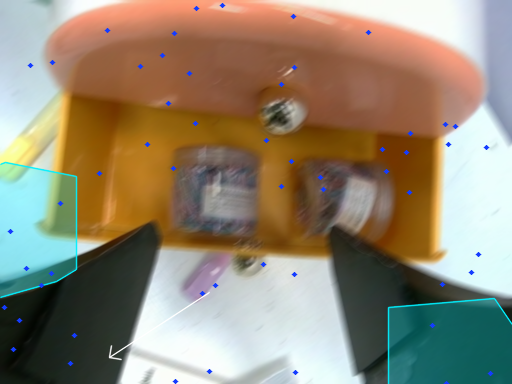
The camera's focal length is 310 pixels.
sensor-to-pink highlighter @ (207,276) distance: 32cm
